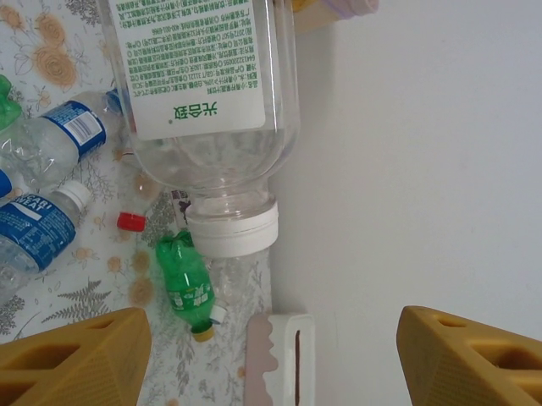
How long does the green bottle at column 189, row 288 measure from end to end?
159 millimetres
To pick up the green bottle at column 189, row 288, how wide is it across?
58 millimetres
How far back from the lens is the green bottle at column 189, row 288?
445 millimetres
